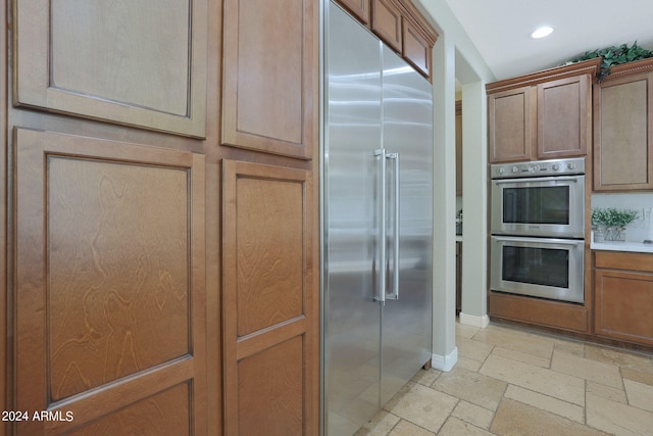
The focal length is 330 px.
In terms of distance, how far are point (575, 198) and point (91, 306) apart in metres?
3.65

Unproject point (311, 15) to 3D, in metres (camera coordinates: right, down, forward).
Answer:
(-0.06, -0.84, 1.35)

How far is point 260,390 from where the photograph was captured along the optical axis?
3.81 feet

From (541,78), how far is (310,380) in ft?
11.6

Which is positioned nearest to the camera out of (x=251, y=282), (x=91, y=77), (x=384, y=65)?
(x=91, y=77)

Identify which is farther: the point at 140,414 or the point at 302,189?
the point at 302,189

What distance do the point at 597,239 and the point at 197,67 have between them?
398cm

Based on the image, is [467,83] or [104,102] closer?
[104,102]

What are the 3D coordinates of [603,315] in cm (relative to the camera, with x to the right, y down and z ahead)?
(247, 87, 291)

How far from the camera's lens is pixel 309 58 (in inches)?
52.7

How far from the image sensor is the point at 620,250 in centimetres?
280

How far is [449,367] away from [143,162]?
8.39ft

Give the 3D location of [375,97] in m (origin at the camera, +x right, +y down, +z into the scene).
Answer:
(0.27, -0.66, 1.78)

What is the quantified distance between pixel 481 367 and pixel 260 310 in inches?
86.7

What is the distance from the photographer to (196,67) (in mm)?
943

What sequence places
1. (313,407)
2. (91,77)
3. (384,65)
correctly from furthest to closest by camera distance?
(384,65)
(313,407)
(91,77)

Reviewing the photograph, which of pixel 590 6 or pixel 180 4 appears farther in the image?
pixel 590 6

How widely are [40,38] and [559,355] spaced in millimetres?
3677

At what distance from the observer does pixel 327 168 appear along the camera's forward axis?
4.75 ft

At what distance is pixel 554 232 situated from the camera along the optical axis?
312 centimetres

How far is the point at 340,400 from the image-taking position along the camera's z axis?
5.12 feet

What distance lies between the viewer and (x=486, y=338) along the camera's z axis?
3150 millimetres

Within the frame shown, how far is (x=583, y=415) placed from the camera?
6.44 feet
